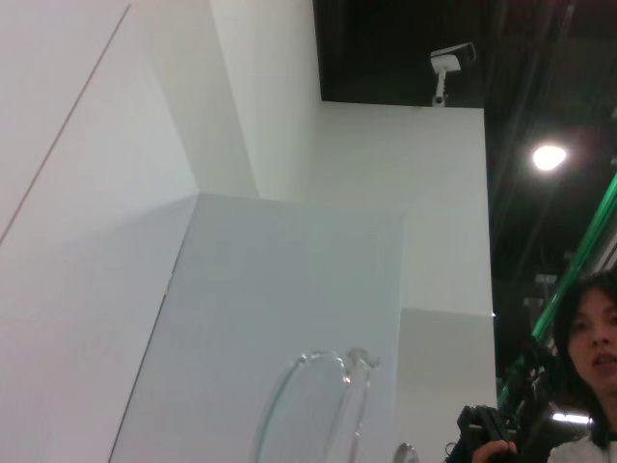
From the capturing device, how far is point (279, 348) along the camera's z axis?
934mm

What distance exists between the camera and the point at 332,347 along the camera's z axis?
929 mm

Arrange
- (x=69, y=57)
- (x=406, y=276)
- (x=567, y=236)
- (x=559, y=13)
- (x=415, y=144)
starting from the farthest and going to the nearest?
(x=567, y=236) → (x=559, y=13) → (x=415, y=144) → (x=406, y=276) → (x=69, y=57)

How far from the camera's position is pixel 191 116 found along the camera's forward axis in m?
1.116

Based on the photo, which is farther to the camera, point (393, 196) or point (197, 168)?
point (393, 196)

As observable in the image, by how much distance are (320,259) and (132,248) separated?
325 millimetres

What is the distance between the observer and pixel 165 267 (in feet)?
3.272

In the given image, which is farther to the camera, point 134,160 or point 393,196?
point 393,196

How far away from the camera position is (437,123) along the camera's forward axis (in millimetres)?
2823

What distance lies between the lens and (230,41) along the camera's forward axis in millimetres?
1356

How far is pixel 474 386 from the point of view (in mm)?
2039

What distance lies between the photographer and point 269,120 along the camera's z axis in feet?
5.996

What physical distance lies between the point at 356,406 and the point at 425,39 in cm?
250.8

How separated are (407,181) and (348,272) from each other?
1.672 metres

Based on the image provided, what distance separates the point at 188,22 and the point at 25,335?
664mm

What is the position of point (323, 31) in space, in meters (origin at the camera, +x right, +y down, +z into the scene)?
(0.096, -0.935, 2.717)

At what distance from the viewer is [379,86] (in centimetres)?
293.5

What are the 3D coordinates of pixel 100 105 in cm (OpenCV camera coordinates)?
(-25.9, -16.6, 76.0)

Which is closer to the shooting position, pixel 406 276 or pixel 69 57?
pixel 69 57

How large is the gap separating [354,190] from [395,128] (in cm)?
44.0

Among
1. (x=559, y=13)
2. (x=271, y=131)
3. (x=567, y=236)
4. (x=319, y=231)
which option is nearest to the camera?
(x=319, y=231)

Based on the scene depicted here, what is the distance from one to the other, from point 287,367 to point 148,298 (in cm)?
24.8

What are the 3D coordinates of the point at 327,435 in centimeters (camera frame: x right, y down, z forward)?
(3.6, 28.9, 84.8)
